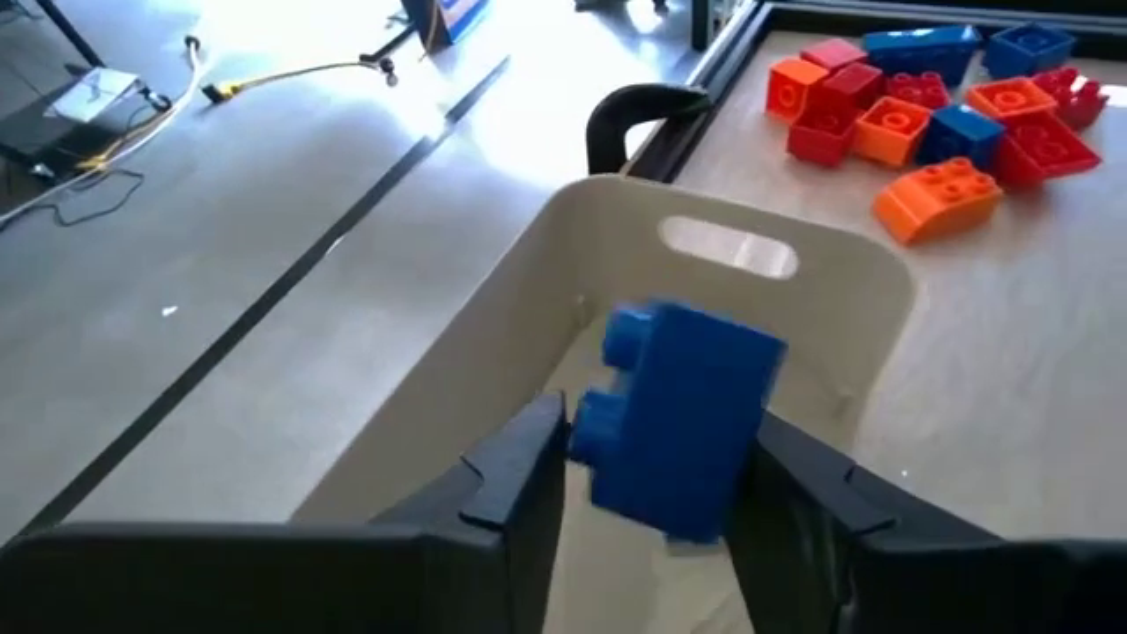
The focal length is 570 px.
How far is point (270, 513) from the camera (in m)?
1.163
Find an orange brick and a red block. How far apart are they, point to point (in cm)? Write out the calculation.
Orange brick: pixel (941, 199), depth ≈ 28.4 cm
Red block: pixel (1043, 150), depth ≈ 30.0 cm
Gap across the image ≈ 7.2 cm
Depth gap = 30.0 - 28.4 = 1.6 cm
Total distance = sqrt(gap across the image^2 + depth gap^2) = sqrt(7.2^2 + 1.6^2) = 7.4 cm
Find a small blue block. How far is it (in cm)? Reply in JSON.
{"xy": [964, 132], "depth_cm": 30.0}
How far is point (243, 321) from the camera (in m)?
1.552
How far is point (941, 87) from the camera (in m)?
0.339
